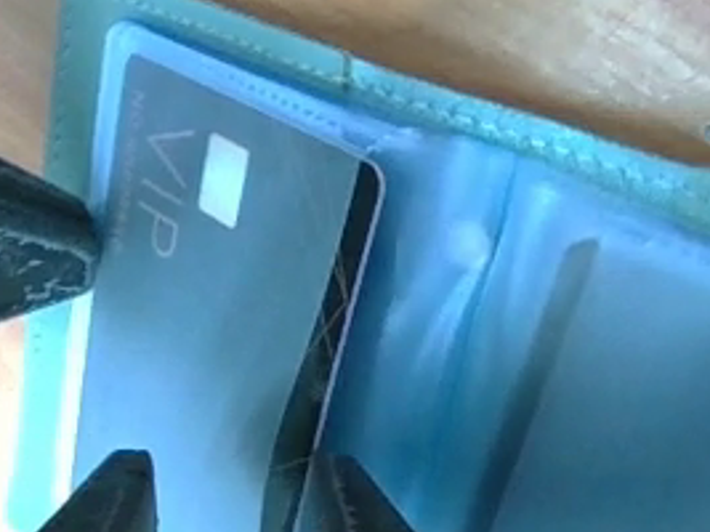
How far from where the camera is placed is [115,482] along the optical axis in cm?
12.4

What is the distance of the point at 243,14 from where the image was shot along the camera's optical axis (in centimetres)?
15.9

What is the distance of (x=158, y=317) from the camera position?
6.70 inches

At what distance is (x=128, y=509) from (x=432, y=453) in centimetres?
4.6

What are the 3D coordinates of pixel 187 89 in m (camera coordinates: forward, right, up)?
(0.161, -0.024, 0.025)

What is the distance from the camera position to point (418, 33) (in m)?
0.15

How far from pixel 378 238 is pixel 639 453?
4.1cm

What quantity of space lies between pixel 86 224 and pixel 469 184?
63 millimetres

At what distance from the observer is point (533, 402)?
0.469 feet

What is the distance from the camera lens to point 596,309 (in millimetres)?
138

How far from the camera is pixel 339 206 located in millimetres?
148

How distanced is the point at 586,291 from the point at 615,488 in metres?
0.02

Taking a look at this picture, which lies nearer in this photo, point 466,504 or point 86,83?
point 466,504

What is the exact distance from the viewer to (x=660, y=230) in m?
0.13

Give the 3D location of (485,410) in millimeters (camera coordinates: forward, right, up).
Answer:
(146, 16, -19)

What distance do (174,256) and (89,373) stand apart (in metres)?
0.03

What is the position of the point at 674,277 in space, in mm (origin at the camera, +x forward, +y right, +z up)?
(132, 35, -2)

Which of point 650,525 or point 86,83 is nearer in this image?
point 650,525

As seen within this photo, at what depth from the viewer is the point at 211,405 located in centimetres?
16.6

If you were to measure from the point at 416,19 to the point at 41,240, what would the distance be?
6.1 centimetres
